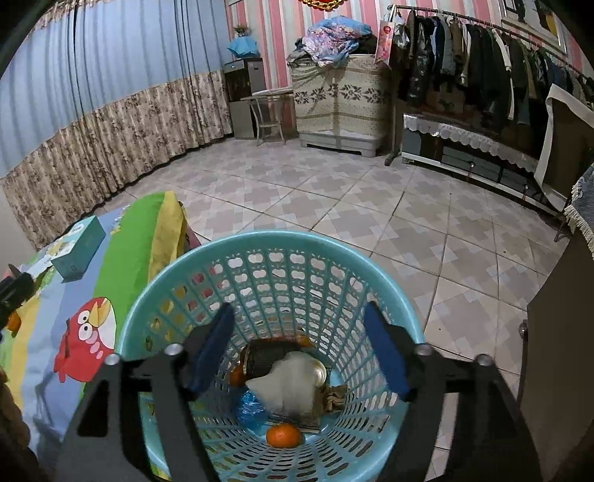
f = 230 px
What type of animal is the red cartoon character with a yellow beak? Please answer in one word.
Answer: Bird
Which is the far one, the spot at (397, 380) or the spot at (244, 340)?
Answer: The spot at (244, 340)
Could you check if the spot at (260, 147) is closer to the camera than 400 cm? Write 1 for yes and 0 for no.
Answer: 1
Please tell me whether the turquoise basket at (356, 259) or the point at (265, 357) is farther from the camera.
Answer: The point at (265, 357)
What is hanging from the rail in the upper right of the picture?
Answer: Jackets and other clothes are hanging from the rail.
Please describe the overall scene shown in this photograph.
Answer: The photograph shows a room with a tiled floor, long curtains and striped wallpaper, with garments hanging on a rack along one side. In the foreground, a gripper is positioned over a perforated plastic container holding assorted small items. A colorful cloth with a cartoon bird on it lies to the left.
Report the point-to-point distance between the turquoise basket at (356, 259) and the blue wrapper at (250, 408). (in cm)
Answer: 25.7 cm
